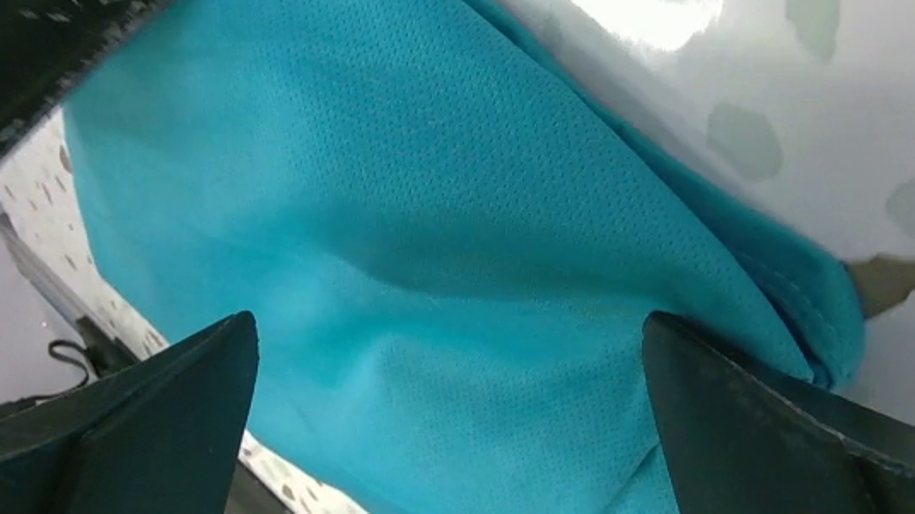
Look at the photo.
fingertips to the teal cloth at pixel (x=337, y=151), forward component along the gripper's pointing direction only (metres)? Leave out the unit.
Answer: 0.031
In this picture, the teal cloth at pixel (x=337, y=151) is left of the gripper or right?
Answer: left
